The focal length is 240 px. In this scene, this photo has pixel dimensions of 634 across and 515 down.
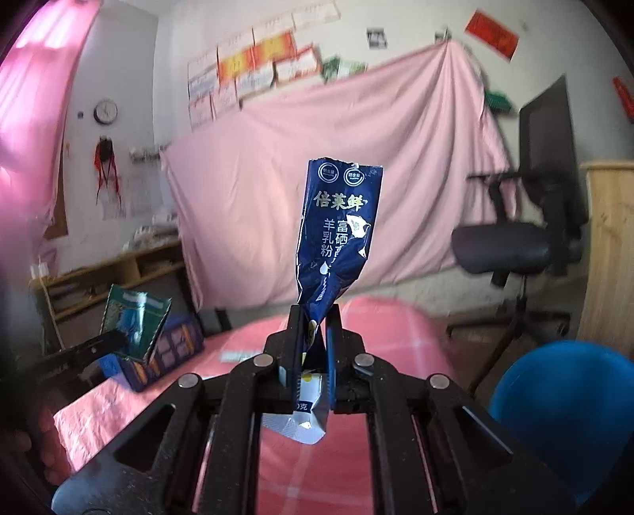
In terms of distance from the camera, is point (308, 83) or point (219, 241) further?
point (219, 241)

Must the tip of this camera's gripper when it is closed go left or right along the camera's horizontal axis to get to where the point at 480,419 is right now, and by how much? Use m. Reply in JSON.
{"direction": "right", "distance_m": 0.046}

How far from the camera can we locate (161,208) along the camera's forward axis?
1491 millimetres

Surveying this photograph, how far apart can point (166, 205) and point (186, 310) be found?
2.619 ft

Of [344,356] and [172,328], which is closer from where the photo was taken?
[344,356]

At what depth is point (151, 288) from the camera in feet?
4.502

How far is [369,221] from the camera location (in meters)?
0.108

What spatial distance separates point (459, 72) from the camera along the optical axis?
809mm

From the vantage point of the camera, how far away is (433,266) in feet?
3.632

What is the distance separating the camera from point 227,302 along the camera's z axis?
4.784ft

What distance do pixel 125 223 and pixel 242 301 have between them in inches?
36.92

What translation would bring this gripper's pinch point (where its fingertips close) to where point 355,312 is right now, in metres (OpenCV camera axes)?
(0.069, 0.061, 0.257)

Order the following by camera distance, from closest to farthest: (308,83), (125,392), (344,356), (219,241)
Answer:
(344,356) → (125,392) → (308,83) → (219,241)

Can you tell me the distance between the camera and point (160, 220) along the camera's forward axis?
1391 mm

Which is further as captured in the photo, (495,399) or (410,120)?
(410,120)

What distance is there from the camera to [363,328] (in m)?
0.341

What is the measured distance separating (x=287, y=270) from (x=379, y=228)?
539mm

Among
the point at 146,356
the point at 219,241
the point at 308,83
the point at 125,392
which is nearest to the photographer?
the point at 146,356

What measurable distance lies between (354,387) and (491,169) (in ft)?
4.189

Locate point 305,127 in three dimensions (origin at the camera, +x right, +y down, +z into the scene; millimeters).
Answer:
(-35, -652, 1150)

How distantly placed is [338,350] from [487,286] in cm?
137.6

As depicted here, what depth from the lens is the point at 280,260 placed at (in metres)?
1.325

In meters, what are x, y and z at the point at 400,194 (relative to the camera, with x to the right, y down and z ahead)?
(0.419, -0.278, 1.086)

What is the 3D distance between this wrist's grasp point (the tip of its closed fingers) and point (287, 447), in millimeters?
143

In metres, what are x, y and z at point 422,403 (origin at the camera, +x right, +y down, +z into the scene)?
(0.035, 0.048, 0.061)

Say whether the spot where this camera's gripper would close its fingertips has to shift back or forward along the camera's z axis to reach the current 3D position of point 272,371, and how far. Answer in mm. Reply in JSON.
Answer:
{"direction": "back", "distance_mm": 55}

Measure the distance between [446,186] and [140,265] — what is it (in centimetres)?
158.6
